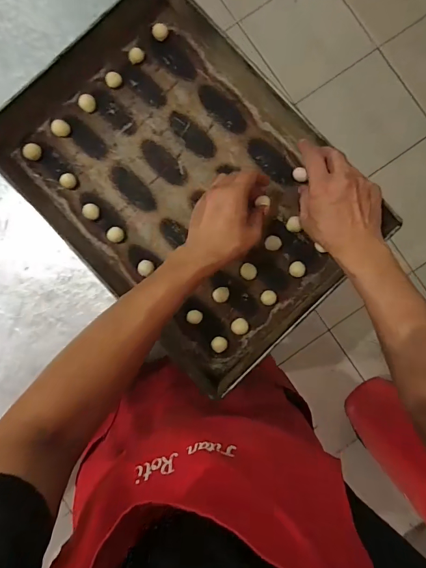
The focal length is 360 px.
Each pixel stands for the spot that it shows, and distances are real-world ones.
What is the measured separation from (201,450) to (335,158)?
36.5 centimetres

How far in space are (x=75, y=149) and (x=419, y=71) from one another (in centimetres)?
158.9

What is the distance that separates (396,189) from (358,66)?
0.525 meters

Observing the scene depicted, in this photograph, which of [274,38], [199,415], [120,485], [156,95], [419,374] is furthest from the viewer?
[274,38]

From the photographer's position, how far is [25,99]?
1.634 ft

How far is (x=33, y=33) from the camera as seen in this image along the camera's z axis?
546 millimetres

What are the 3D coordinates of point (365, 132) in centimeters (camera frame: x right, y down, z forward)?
(65.1, -64.8, 150.8)

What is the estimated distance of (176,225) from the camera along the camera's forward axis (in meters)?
0.551

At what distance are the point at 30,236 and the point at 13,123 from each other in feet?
0.543

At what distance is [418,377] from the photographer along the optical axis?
391 mm

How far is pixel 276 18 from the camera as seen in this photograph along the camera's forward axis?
140.7 centimetres

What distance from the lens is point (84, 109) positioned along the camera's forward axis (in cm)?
53.9

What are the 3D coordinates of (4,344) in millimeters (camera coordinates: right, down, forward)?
(-314, 88, 553)

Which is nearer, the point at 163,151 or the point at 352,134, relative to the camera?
the point at 163,151

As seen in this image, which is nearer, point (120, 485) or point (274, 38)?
point (120, 485)

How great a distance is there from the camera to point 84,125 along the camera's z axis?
0.545 metres

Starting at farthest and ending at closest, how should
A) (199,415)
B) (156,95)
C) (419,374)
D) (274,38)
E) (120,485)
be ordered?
(274,38) > (156,95) > (199,415) > (419,374) > (120,485)

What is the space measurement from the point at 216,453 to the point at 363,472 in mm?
1304

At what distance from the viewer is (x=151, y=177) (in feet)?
1.812

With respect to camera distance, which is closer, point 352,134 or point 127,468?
point 127,468

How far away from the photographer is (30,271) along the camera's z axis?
559 millimetres

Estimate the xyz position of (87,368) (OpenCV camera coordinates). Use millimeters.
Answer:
(-120, 79, 352)

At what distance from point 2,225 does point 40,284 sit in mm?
106
